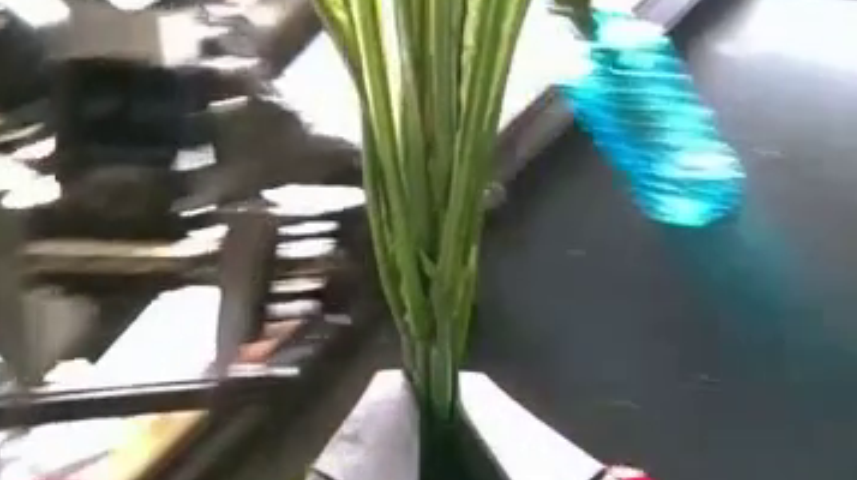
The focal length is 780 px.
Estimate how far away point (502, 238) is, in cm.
59.6
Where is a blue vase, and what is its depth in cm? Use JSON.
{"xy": [642, 111], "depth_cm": 43.6}
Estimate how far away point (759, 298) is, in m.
0.407
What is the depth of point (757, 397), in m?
0.372
